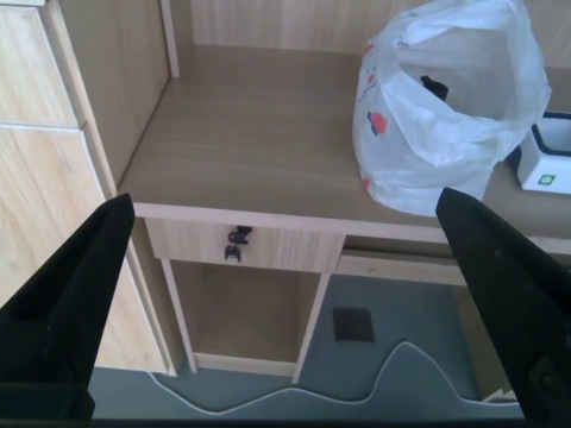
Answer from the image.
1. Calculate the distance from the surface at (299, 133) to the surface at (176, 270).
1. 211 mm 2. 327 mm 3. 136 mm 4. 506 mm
2
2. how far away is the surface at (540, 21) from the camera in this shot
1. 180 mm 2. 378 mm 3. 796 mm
3
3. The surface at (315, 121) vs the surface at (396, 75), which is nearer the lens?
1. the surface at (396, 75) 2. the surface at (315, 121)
1
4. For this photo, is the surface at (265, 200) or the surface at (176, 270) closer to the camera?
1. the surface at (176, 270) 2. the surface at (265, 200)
2
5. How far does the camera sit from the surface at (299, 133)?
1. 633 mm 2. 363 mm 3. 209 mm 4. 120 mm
1
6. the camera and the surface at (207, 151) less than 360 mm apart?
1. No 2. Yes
1
